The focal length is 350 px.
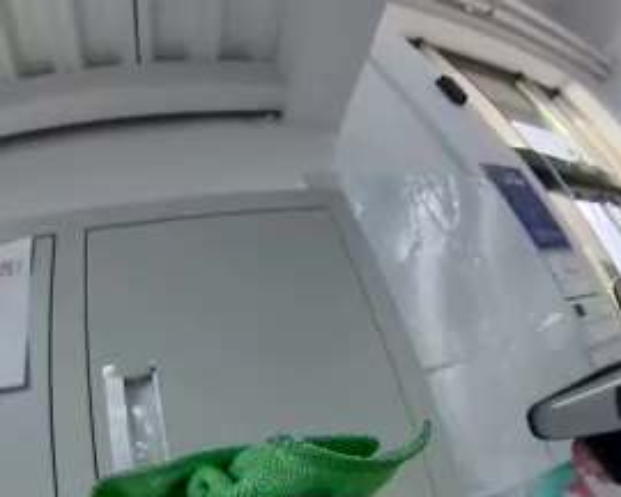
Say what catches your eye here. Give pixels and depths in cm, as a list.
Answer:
- recessed silver door handle (134, 415): 21.4 cm
- bunched green microfibre cloth (270, 484): 7.3 cm

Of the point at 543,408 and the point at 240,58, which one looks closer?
the point at 543,408

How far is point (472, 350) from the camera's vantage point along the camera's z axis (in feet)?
1.47

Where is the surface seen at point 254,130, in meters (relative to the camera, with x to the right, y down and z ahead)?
(-0.189, -0.429, 1.252)

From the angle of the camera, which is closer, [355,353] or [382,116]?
[355,353]

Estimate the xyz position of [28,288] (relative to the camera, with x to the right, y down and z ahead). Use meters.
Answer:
(-0.246, 0.025, 0.244)

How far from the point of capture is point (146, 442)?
204 mm

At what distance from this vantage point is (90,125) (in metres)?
1.07

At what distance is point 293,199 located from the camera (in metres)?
0.40

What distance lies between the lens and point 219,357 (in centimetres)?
26.4

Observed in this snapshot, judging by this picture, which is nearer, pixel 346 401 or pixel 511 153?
pixel 346 401

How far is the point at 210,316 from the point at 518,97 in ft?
16.47

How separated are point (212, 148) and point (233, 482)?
1.17 meters

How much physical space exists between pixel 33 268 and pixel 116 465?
199mm

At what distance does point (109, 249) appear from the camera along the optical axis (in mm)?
294

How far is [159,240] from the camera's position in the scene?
1.038 ft

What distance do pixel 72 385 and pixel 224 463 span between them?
0.21 metres

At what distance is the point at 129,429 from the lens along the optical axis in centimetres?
20.6
